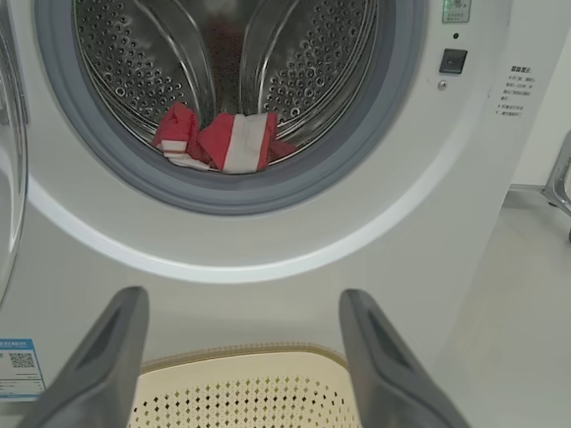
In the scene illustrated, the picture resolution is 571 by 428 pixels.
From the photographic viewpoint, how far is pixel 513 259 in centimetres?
102.3

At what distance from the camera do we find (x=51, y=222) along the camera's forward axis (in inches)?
17.00

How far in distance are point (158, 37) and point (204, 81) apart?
92 millimetres

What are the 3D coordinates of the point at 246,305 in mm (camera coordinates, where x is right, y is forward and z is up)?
(-43, 525, -102)

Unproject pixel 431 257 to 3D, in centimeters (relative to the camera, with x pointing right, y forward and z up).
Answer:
(15.6, 52.7, -4.7)

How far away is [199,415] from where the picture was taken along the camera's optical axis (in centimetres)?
54.6

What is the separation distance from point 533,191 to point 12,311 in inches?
49.03

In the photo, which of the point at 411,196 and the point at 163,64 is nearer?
the point at 411,196

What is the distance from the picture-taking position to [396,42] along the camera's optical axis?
411 millimetres

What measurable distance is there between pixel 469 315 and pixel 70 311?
65.5cm

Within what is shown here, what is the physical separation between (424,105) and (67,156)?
329 mm

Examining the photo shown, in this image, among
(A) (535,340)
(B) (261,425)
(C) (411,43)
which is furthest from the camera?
(A) (535,340)

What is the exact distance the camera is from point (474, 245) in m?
0.527

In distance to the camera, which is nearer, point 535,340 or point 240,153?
point 240,153

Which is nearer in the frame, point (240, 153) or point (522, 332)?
point (240, 153)

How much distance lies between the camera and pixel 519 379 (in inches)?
29.18

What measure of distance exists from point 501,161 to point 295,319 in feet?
0.882

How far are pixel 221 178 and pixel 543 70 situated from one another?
1.017 ft

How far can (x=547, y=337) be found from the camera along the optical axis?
32.74 inches

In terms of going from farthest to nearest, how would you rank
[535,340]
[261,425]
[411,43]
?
[535,340]
[261,425]
[411,43]

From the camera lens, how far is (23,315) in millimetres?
487

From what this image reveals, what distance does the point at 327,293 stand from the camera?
53.3cm

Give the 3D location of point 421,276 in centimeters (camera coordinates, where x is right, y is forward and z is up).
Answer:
(15.0, 54.2, -7.1)
